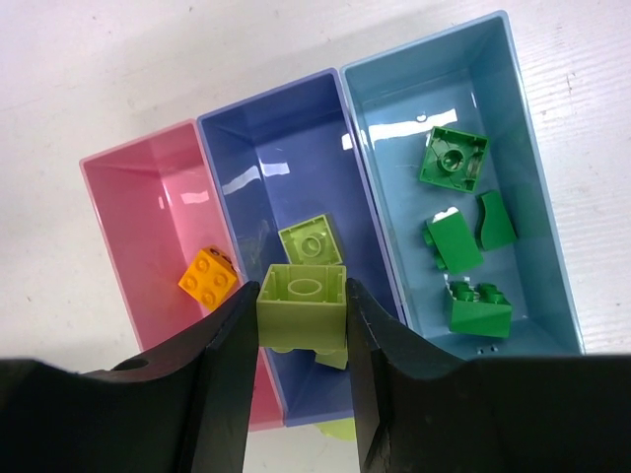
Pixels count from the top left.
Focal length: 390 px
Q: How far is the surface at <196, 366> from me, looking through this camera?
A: About 7.2 centimeters
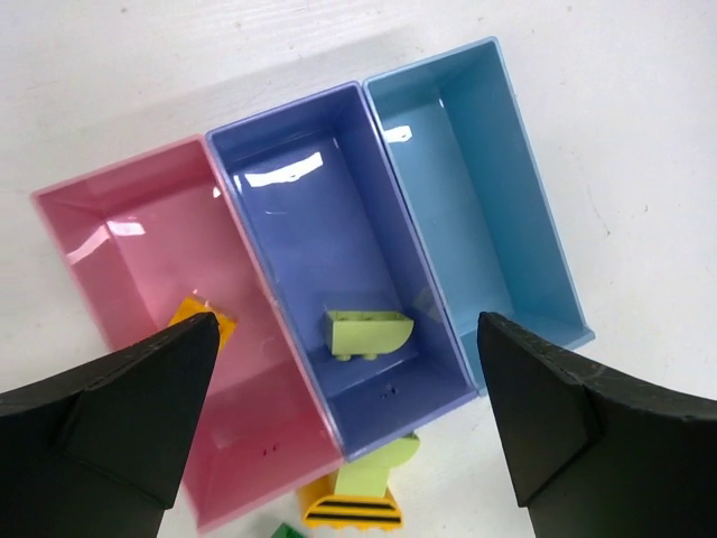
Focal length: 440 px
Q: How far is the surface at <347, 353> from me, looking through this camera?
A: About 24.8 centimeters
